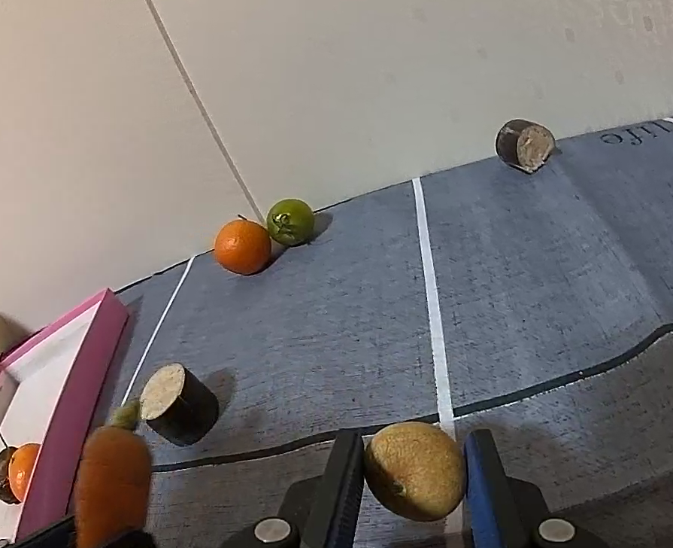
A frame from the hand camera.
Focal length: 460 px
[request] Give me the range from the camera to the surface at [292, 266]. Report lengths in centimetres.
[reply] Roughly 30.0cm from the viewpoint.
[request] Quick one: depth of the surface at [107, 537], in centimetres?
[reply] It's roughly 12.2cm from the lens.
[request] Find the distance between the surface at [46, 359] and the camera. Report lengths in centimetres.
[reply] 37.7cm or so.
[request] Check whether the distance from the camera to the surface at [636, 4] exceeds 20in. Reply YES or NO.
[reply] NO.
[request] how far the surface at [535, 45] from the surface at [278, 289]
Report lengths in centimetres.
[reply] Roughly 23.0cm.
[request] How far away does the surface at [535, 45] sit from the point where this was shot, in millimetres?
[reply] It's 259mm away.
